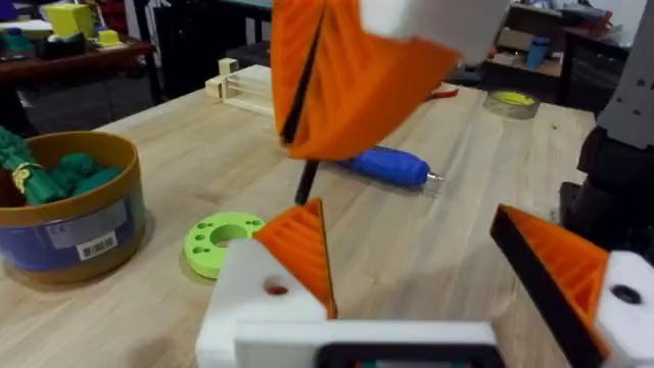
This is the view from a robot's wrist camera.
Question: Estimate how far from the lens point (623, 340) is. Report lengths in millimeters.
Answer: 100mm.

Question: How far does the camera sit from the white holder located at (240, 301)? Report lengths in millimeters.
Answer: The camera is 149mm from the white holder located at (240, 301).

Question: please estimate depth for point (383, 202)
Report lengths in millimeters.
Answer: It's 489mm away.

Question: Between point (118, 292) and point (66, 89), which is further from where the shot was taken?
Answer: Farther: point (66, 89)

